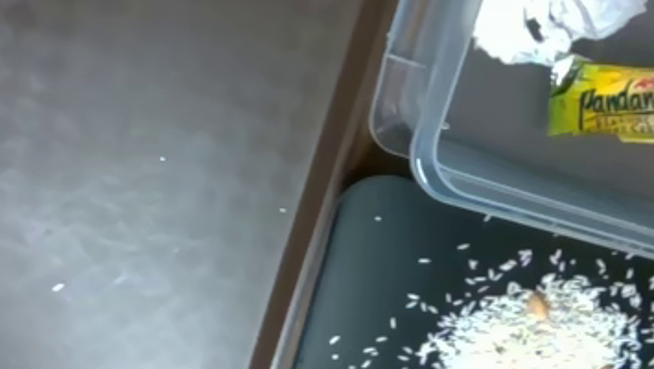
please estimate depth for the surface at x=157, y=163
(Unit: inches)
approximately 12.3 in
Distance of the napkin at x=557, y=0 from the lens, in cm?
approximately 26.1 cm
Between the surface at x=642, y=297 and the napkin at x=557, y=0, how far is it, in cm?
approximately 20.2 cm
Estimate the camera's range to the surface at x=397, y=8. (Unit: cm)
approximately 29.2 cm
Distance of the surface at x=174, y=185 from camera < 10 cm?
no
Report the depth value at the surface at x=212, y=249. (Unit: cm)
approximately 32.5 cm
